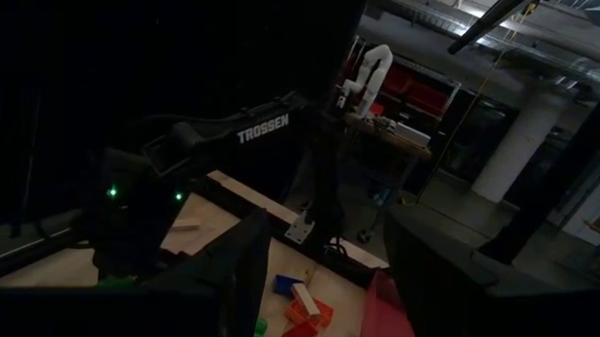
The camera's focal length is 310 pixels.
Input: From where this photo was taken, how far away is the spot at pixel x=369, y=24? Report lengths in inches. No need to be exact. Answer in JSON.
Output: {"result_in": 209}
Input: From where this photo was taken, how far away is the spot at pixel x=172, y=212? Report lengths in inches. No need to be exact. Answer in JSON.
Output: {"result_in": 17}
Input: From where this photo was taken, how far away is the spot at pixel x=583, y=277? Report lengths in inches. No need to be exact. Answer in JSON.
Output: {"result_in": 173}
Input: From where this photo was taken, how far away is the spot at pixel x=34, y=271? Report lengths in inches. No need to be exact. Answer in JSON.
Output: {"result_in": 18}
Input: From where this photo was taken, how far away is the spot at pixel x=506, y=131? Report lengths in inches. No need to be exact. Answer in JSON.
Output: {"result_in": 205}
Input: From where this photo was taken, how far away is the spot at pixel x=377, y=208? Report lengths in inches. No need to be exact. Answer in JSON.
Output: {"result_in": 136}
